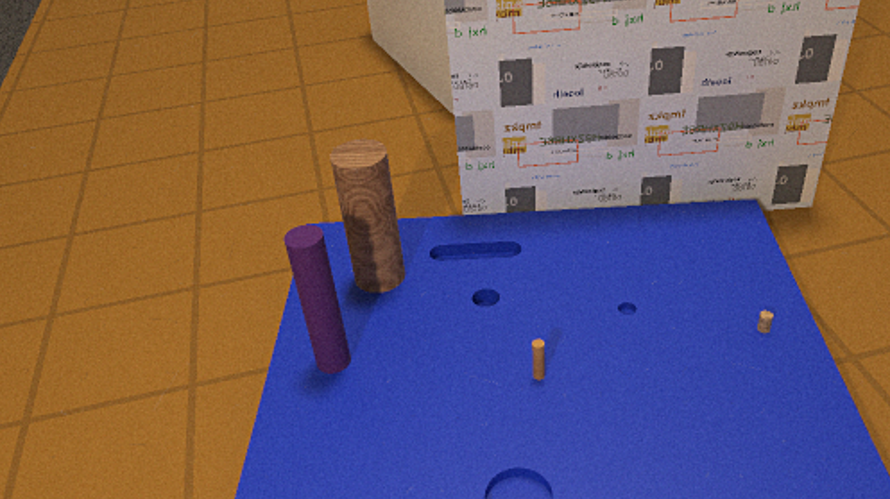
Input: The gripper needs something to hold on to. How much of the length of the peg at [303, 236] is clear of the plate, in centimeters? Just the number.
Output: 5.7
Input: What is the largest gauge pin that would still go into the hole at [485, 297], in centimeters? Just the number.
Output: 1.1
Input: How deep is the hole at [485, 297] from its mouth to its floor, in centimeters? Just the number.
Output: 0.7
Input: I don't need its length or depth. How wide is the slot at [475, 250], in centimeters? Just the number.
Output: 1.1
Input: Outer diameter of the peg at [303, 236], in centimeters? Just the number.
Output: 1.3
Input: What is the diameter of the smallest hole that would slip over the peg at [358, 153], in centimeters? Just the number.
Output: 2.1
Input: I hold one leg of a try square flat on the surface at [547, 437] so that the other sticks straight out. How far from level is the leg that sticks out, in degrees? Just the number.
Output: 90
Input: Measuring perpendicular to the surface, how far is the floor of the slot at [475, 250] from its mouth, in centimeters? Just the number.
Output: 0.6
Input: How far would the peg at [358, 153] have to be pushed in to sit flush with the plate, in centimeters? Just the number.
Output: 5.9
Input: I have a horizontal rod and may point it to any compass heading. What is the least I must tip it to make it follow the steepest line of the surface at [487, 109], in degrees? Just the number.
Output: 90
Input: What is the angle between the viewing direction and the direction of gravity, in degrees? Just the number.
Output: 52
